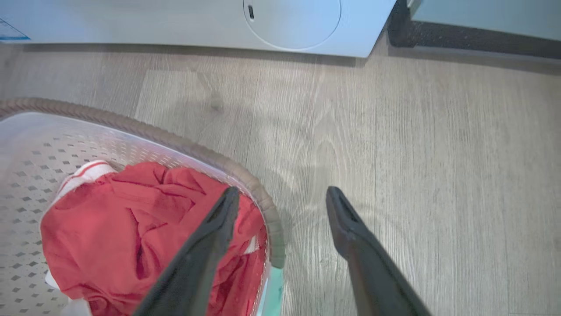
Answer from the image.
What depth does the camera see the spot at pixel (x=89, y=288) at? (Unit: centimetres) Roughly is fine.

23

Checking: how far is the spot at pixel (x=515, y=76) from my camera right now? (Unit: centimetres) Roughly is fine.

33

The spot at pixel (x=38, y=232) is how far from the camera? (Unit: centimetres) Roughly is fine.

23

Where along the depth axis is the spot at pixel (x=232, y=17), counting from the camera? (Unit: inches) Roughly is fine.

10

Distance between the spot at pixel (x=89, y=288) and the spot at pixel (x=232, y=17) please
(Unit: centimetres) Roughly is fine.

34

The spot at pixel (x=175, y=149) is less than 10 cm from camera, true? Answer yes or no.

No

